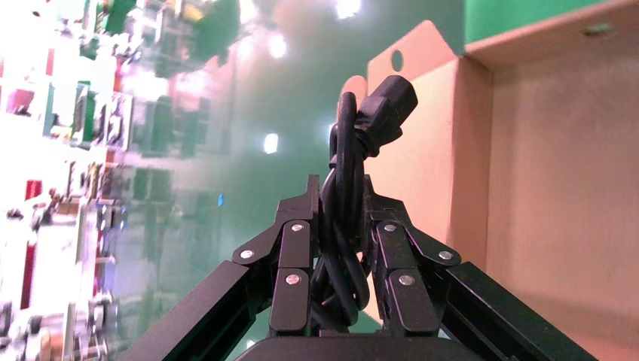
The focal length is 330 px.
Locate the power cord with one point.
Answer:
(348, 180)

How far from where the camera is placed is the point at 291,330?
0.08m
